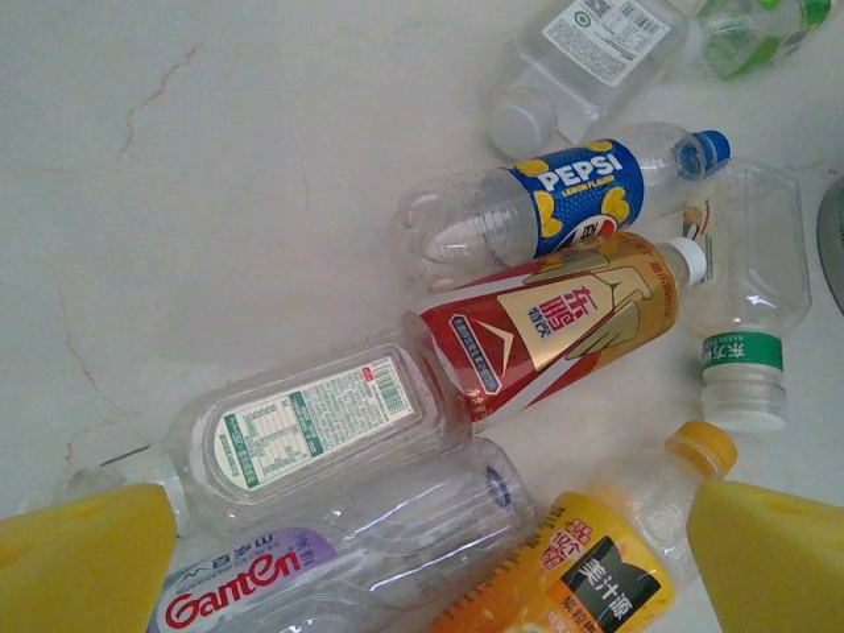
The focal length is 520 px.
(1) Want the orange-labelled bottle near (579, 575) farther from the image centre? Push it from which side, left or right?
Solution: left
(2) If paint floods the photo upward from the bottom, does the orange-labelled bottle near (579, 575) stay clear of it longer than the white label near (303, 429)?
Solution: no
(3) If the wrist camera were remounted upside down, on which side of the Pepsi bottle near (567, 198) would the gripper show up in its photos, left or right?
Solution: right
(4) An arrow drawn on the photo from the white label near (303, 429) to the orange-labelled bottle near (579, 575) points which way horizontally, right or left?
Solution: right
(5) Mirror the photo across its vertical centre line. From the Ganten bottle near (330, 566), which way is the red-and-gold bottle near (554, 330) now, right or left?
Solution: left
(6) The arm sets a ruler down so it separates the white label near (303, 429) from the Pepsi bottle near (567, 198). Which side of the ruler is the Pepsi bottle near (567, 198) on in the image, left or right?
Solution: right
